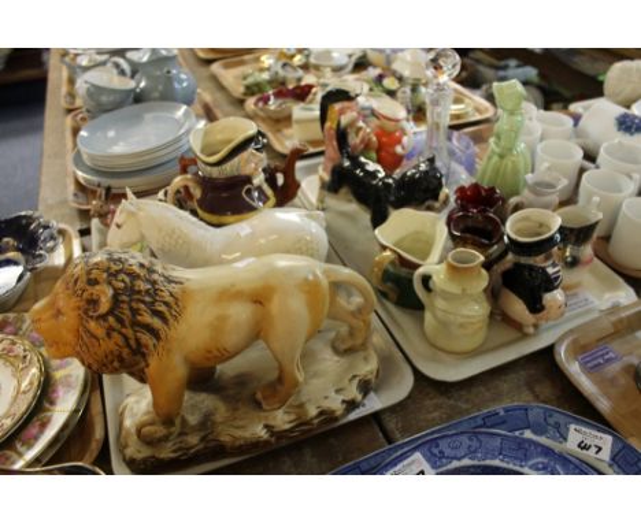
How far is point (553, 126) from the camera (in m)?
1.097
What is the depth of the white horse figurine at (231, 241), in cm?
70.0
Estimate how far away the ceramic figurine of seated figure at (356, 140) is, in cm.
98.4
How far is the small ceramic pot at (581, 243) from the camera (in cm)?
79.6
